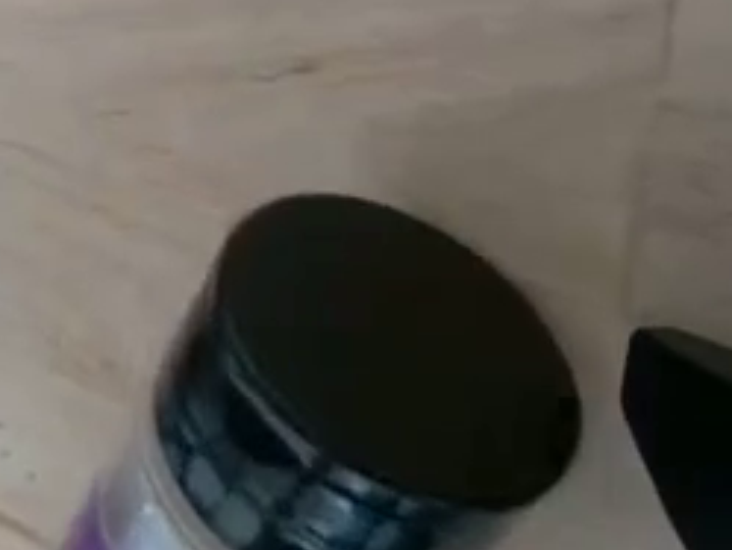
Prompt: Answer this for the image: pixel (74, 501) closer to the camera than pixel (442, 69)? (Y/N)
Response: N

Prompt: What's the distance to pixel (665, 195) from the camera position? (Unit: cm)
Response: 11 cm

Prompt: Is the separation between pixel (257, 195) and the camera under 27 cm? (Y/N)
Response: Y

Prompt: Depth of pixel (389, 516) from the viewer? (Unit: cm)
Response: 10 cm

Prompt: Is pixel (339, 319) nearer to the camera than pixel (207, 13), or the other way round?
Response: pixel (339, 319)

